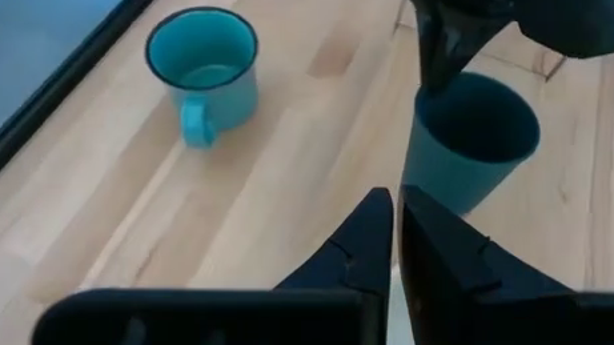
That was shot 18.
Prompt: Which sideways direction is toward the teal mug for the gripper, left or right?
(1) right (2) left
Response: 2

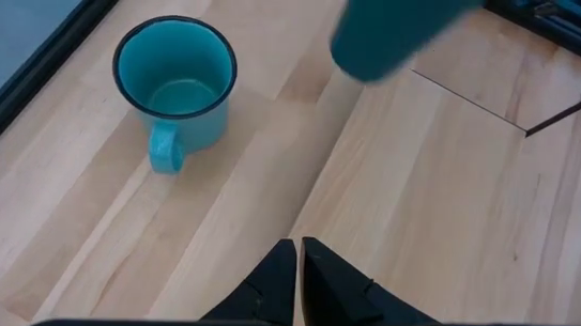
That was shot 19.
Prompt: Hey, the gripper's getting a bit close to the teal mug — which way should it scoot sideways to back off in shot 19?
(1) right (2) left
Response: 1

